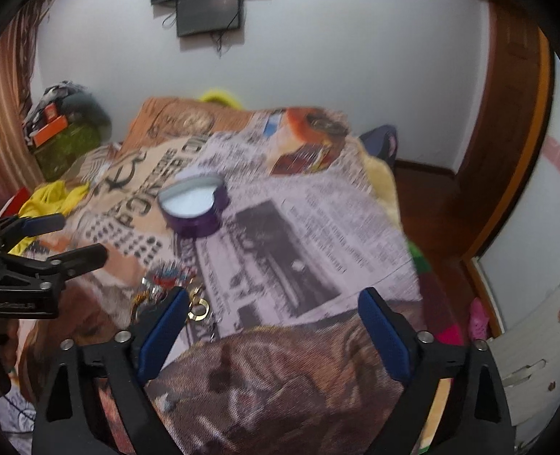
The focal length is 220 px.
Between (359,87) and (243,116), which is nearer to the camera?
(243,116)

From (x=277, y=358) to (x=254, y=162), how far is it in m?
0.318

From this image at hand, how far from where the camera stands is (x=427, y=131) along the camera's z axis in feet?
4.561

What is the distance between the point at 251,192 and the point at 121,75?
162.7 cm

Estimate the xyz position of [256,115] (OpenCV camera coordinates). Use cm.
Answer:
(-8.5, -42.7, 77.3)

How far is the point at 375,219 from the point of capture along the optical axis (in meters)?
0.287

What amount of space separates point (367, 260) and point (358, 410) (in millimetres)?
156

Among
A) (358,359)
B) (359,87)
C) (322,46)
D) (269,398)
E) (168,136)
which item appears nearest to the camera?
(269,398)

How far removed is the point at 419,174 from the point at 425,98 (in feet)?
2.166

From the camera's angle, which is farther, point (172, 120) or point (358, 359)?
point (172, 120)

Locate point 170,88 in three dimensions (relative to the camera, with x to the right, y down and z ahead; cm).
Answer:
(-72.1, -93.9, 115.3)

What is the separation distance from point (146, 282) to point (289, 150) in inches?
16.96

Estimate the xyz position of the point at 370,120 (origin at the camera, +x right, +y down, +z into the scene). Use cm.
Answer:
(64.7, -76.0, 137.4)

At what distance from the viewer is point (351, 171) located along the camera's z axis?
432 millimetres

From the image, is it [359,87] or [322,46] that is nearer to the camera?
[322,46]

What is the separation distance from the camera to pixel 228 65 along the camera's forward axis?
1.097 metres

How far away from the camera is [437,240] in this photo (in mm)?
1087

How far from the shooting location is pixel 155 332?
68mm

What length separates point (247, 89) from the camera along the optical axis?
1225 millimetres

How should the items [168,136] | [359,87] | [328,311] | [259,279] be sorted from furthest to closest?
[359,87] > [168,136] > [259,279] > [328,311]

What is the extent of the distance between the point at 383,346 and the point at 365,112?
5.300 feet

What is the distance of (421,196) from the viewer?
4.565 ft

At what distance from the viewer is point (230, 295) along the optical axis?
19.5 cm
